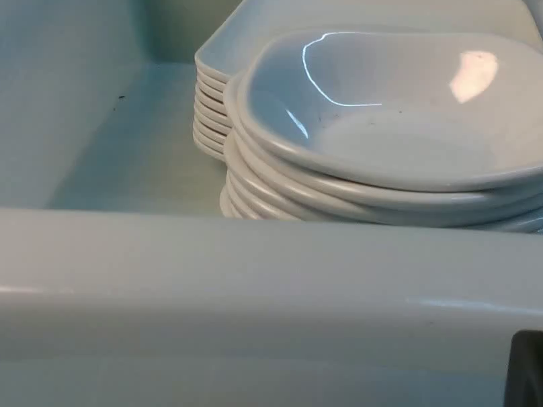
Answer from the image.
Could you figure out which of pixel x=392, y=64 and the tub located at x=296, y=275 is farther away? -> My answer is pixel x=392, y=64.
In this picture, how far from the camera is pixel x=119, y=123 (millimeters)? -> That's 508 mm.
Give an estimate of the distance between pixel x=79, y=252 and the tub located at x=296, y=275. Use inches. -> They're about 1.9 in apart.
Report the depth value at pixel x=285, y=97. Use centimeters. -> It's 24.1 cm away.
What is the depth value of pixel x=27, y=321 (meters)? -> The depth is 0.135 m.
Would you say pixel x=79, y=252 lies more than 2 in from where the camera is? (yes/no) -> Yes
